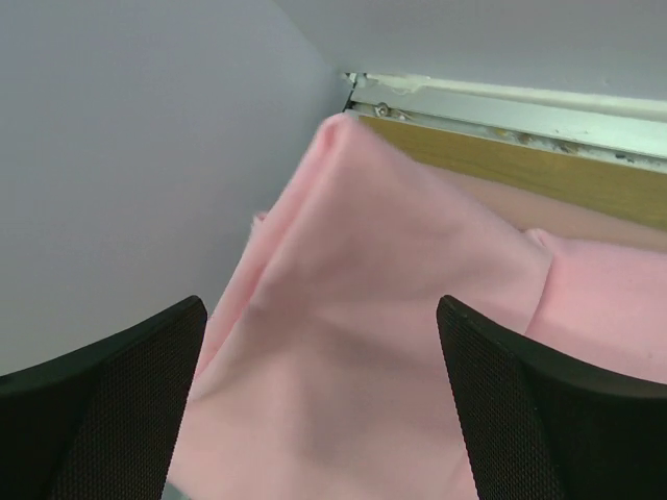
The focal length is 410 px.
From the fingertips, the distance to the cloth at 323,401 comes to 10.3 cm.
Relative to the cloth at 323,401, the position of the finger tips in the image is higher.
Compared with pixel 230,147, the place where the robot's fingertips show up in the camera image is lower.
